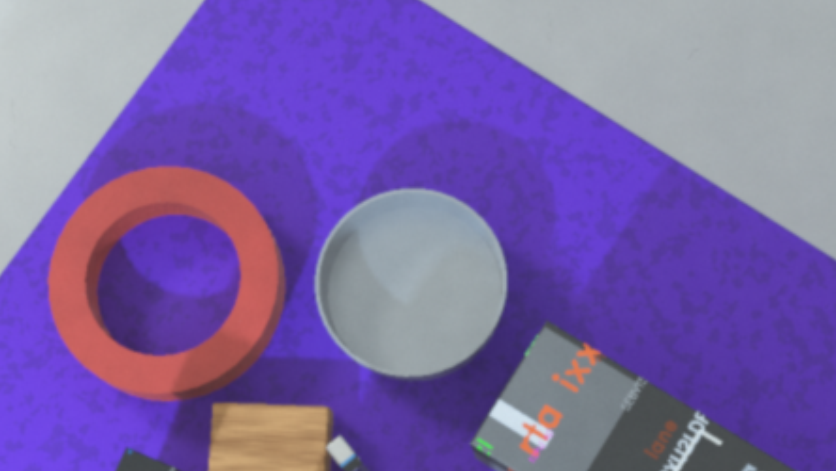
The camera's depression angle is 75°.
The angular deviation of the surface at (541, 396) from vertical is 90°.
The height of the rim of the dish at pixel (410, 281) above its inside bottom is 2 cm.
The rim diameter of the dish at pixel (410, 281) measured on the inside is 9 cm.
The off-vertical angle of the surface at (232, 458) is 90°.
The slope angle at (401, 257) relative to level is 0°.
